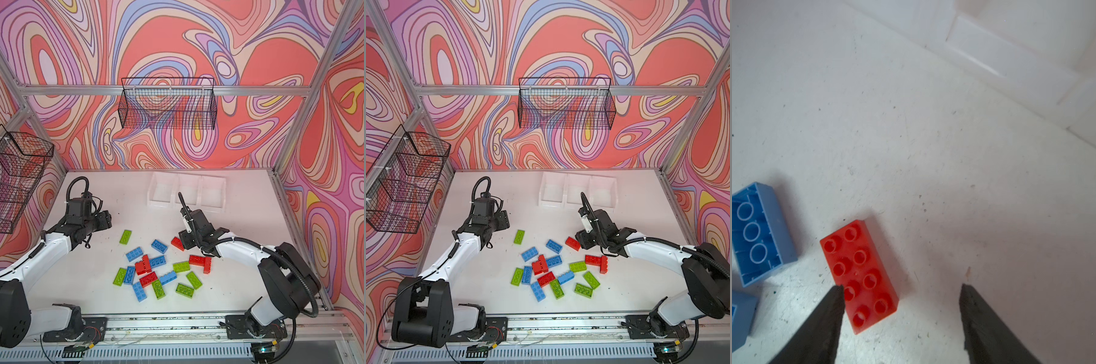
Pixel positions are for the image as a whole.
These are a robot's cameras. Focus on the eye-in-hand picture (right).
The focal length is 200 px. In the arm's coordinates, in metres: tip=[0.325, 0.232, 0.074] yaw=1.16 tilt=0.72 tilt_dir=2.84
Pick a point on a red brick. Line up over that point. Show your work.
Red brick: at (859, 274)
Spot straight below the gripper: (904, 272)
Offset right in the image ≈ -0.031 m
Offset up in the image ≈ 0.002 m
Image right, in the arm's axes = (cos(yaw), sin(yaw)) = (cos(1.16), sin(1.16)) = (0.399, 0.917)
Image up, in the arm's axes = (-sin(yaw), cos(yaw)) = (-0.917, 0.399)
Move = offset right × image right + offset up × image up = -0.031 × (0.399, 0.917) + 0.002 × (-0.917, 0.399) = (-0.014, -0.028) m
Goal = tip + move = (0.325, 0.232) + (-0.014, -0.028) = (0.311, 0.204) m
Length of the move = √((-0.014)² + (-0.028)²) = 0.031 m
Lined up to begin with (within 0.02 m)? 0.031 ≥ 0.02, so no
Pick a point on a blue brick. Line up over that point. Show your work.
Blue brick: at (757, 233)
Spot straight below the gripper: (904, 272)
Offset right in the image ≈ -0.117 m
Offset up in the image ≈ 0.028 m
Image right, in the arm's axes = (cos(yaw), sin(yaw)) = (cos(1.16), sin(1.16)) = (0.399, 0.917)
Image up, in the arm's axes = (-sin(yaw), cos(yaw)) = (-0.917, 0.399)
Move = offset right × image right + offset up × image up = -0.117 × (0.399, 0.917) + 0.028 × (-0.917, 0.399) = (-0.072, -0.096) m
Goal = tip + move = (0.325, 0.232) + (-0.072, -0.096) = (0.253, 0.136) m
Length of the move = √((-0.072)² + (-0.096)²) = 0.120 m
Lined up to begin with (within 0.02 m)? 0.120 ≥ 0.02, so no
